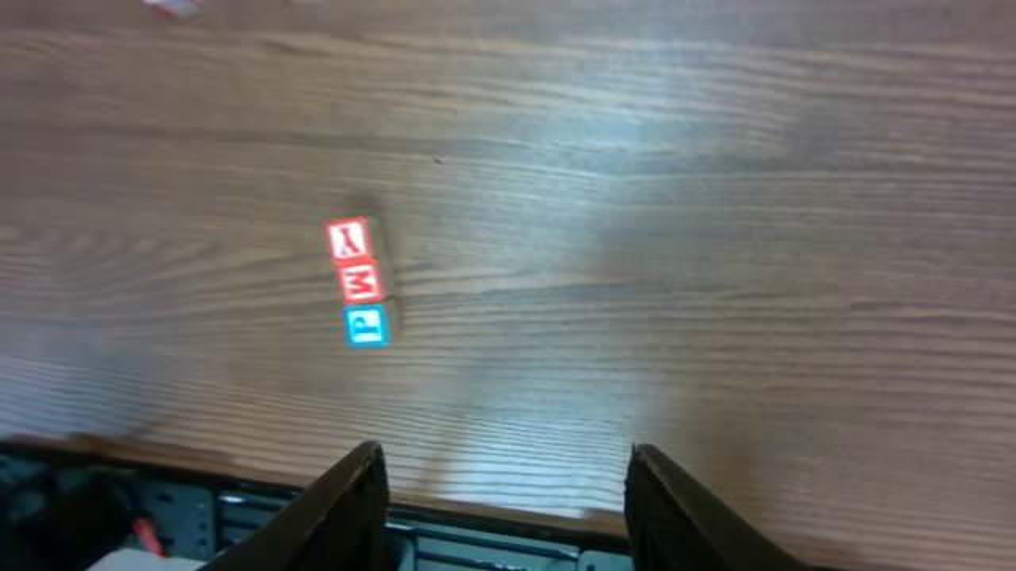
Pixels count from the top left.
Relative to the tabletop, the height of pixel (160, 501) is 28 millimetres.
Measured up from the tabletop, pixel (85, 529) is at 80 millimetres.
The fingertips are 290 millimetres off the tabletop.
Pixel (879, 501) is 0 millimetres above the tabletop.
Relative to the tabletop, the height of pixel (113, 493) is 44 millimetres.
